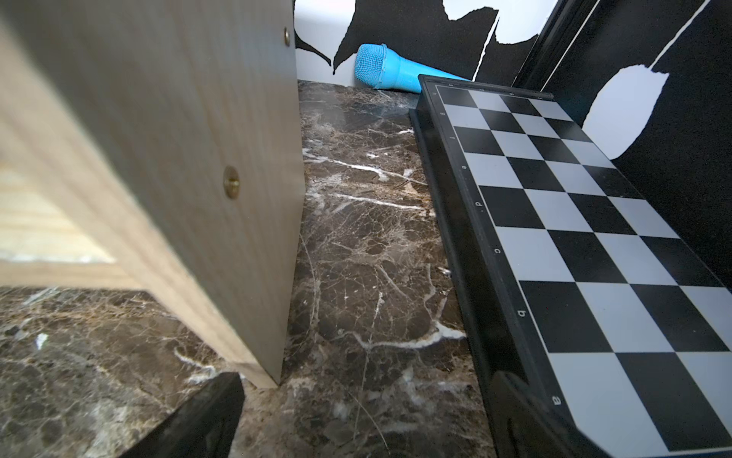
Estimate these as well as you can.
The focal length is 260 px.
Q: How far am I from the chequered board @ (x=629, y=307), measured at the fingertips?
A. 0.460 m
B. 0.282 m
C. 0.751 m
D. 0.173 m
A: D. 0.173 m
